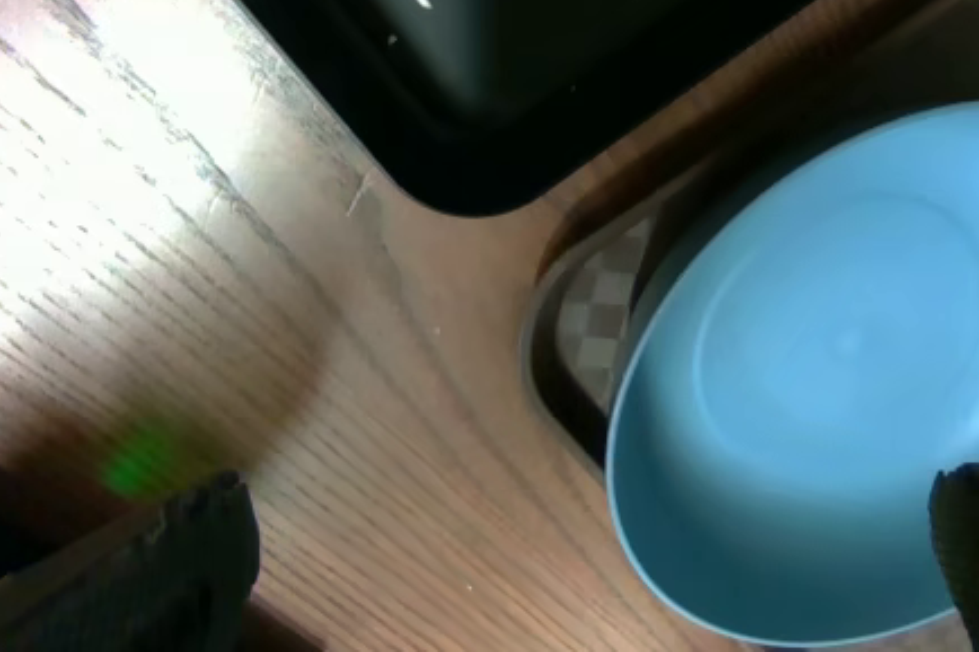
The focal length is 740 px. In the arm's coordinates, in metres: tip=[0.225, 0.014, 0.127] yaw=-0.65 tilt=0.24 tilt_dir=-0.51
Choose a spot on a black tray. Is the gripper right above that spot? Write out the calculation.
Black tray: at (486, 98)
Going straight down, the gripper lands at: (495, 224)
Error right in the image ≈ 0.002 m
Error up in the image ≈ 0.023 m
Image right, in the arm's axes = (cos(yaw), sin(yaw)) = (cos(-0.65), sin(-0.65)) = (0.796, -0.605)
Image up, in the arm's axes = (-sin(yaw), cos(yaw)) = (0.605, 0.796)
Move = error right × image right + error up × image up = 0.002 × (0.796, -0.605) + 0.023 × (0.605, 0.796) = (0.016, 0.017) m
New position = tip + move = (0.225, 0.014) + (0.016, 0.017) = (0.241, 0.031) m
Length of the move = √(0.016² + 0.017²) = 0.023 m
Lined up (within 0.02 m)? 0.023 ≥ 0.02, so no
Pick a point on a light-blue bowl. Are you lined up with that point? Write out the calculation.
Light-blue bowl: at (928, 316)
Going straight down, the gripper lands at: (495, 224)
Error right in the image ≈ 0.161 m
Error up in the image ≈ -0.063 m
Image right, in the arm's axes = (cos(yaw), sin(yaw)) = (cos(-0.65), sin(-0.65)) = (0.796, -0.605)
Image up, in the arm's axes = (-sin(yaw), cos(yaw)) = (0.605, 0.796)
Move = error right × image right + error up × image up = 0.161 × (0.796, -0.605) + (-0.063) × (0.605, 0.796) = (0.090, -0.148) m
New position = tip + move = (0.225, 0.014) + (0.090, -0.148) = (0.315, -0.134) m
Length of the move = √(0.090² + (-0.148)²) = 0.173 m
Lined up (within 0.02 m)? 0.173 ≥ 0.02, so no
